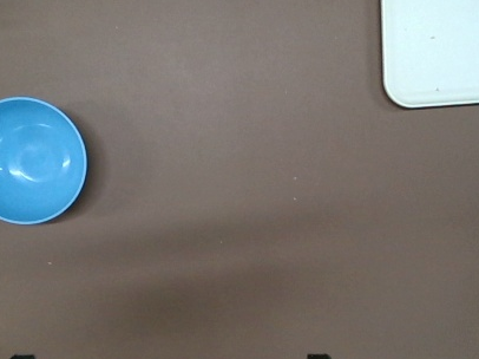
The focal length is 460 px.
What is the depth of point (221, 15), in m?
0.519
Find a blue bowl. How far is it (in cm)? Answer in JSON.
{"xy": [24, 162], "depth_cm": 52.0}
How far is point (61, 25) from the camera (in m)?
0.515
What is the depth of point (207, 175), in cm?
53.9
